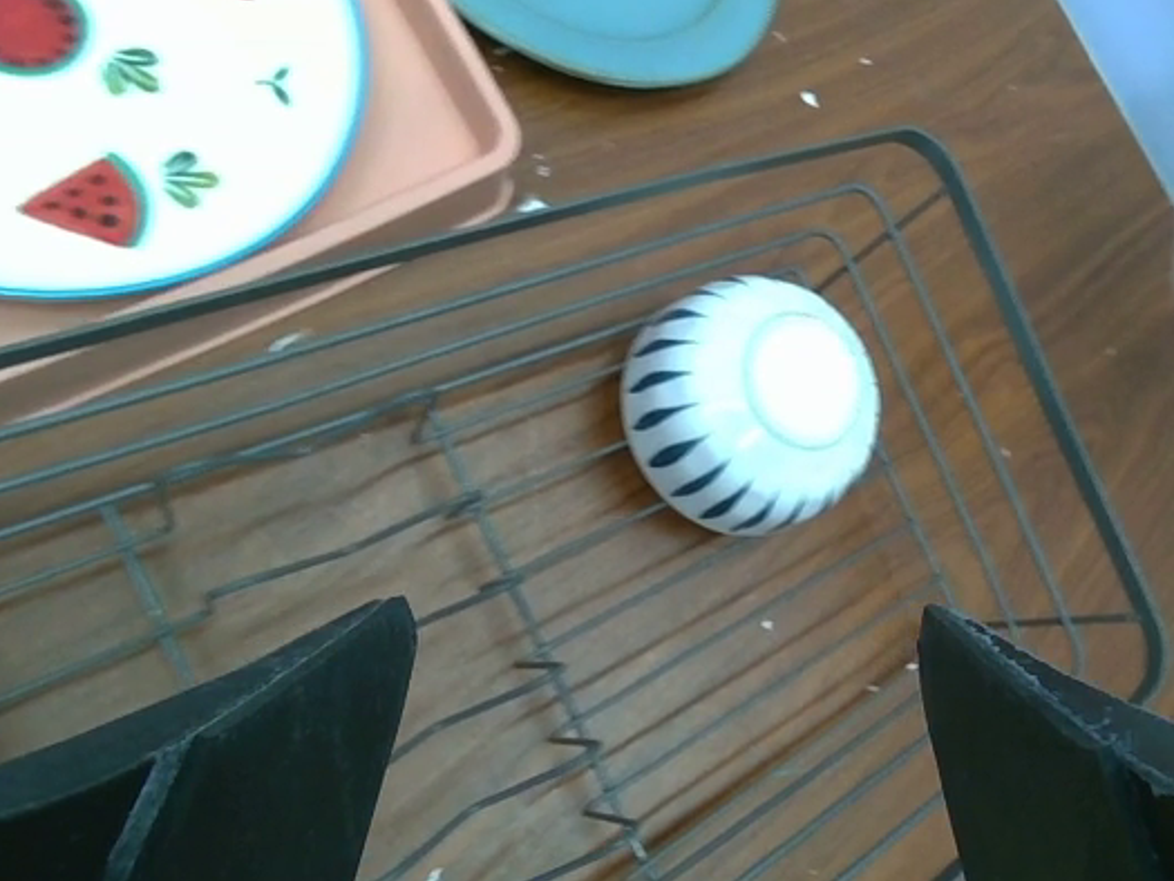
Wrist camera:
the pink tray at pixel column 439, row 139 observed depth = 0.357 meters
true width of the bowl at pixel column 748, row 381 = 0.104 meters
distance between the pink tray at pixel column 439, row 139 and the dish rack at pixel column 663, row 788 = 0.283 meters
